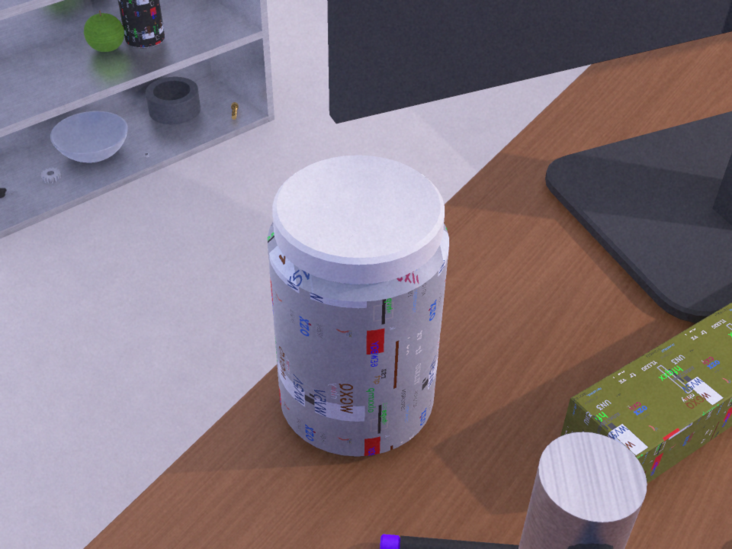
(1) camera to the jar at column 357, row 301 distance pls
a. 38.1 cm
b. 71.5 cm
Solution: a
(2) What distance is pixel column 59, row 155 from the camera at?
a. 98.3 cm
b. 178.0 cm
Solution: b
(3) Find the difference in distance from the camera, pixel column 269, row 166 versus pixel column 641, row 106.
a. 179.0 cm
b. 108.0 cm
c. 65.2 cm
d. 296.6 cm
Solution: b
(4) How far does pixel column 641, row 106 sit from pixel column 269, row 166?
a. 115.6 cm
b. 58.9 cm
c. 226.8 cm
d. 30.1 cm
Solution: a
(5) What's the distance to pixel column 280, row 431 from the camera position?
a. 24.1 cm
b. 93.1 cm
c. 47.4 cm
d. 12.3 cm
Solution: c
(6) Find which of pixel column 385, row 438 and pixel column 316, row 278 lies farther from the camera.
a. pixel column 385, row 438
b. pixel column 316, row 278
Solution: a
(7) Give me the range from the camera to pixel column 709, row 90.
a. 72.6 cm
b. 34.8 cm
c. 50.3 cm
Solution: a
